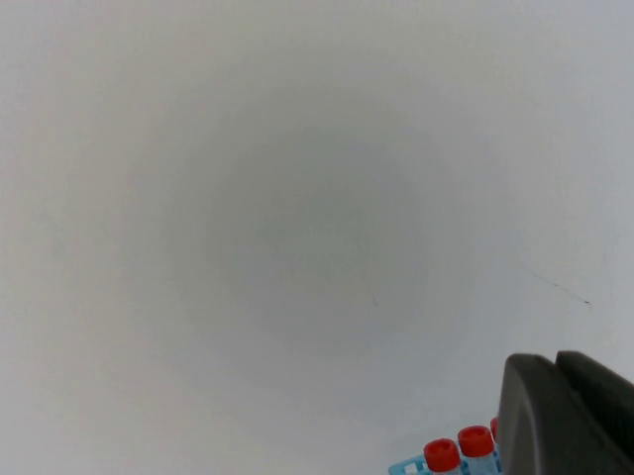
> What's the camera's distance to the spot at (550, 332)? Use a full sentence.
The camera depth at the spot at (550, 332) is 23.1 in.
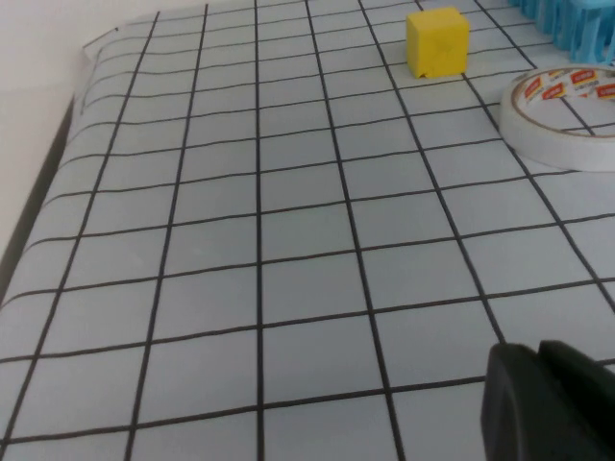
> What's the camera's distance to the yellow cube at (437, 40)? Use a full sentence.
The camera depth at the yellow cube at (437, 40) is 17.3 in.
